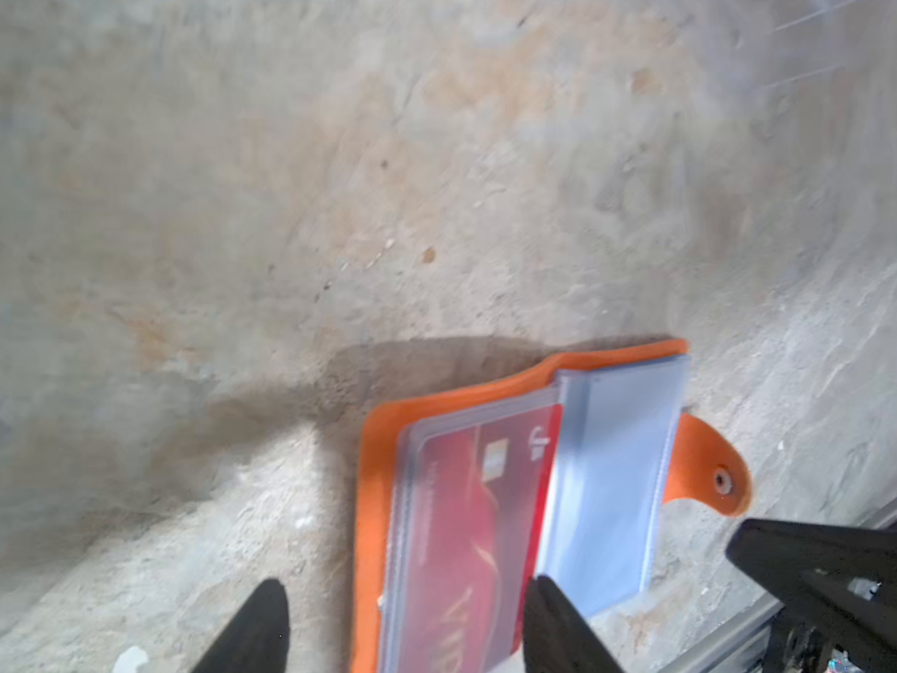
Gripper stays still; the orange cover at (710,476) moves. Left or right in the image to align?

left

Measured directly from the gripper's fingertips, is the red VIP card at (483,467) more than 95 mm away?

no

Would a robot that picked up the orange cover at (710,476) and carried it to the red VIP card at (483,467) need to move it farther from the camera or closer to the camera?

closer

